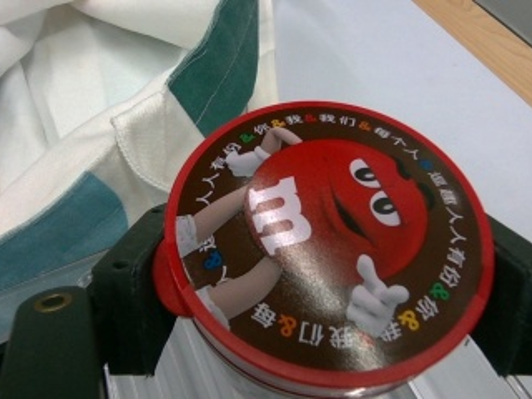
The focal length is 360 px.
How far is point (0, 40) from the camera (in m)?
0.245
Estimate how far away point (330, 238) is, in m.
0.074
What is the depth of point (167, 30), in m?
0.262
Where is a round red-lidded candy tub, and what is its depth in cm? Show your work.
Position in the image: (323, 266)
Opposite edges: (206, 138), (441, 356)
Span in the image = √((441 − 206)² + (356 − 138)²) = 321 px
Real span ≈ 6.7 cm
Distance from the camera = focal length × real span ÷ span in the image = 360 × 6.7 ÷ 321 = 7.5 cm
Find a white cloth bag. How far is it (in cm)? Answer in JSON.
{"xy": [83, 87], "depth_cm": 26.7}
